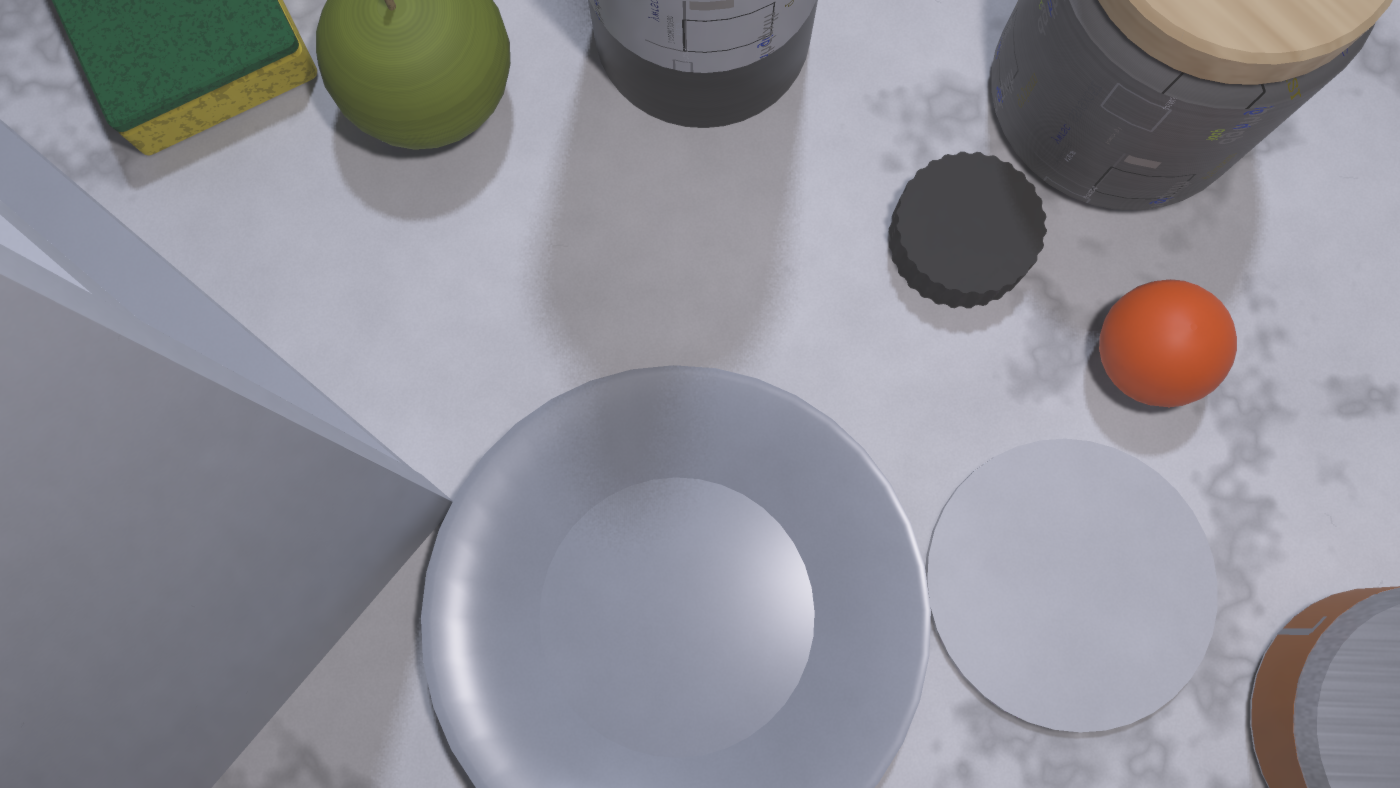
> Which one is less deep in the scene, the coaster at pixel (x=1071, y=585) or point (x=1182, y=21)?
point (x=1182, y=21)
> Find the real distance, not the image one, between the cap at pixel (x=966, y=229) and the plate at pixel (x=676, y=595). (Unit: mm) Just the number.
149
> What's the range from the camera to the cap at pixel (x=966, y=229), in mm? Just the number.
366
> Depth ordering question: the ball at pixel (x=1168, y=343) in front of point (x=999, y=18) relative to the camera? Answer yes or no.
yes
